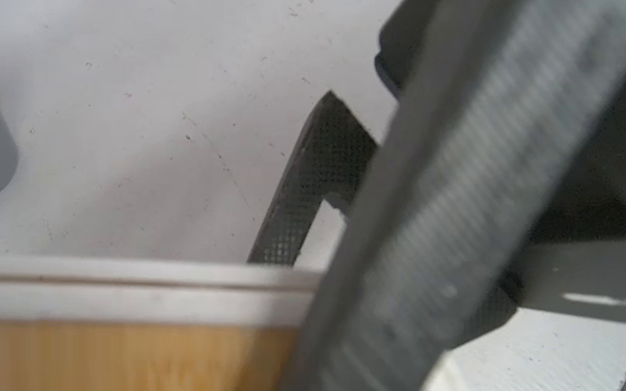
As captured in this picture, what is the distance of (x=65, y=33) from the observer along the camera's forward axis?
335mm

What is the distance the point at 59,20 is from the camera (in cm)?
33.8

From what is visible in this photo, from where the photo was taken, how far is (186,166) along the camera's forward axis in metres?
0.304

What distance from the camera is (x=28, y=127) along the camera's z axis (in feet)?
0.971

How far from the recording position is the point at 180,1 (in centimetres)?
36.5

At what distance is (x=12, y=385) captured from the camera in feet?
0.176

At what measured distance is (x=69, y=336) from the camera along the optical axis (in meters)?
0.055
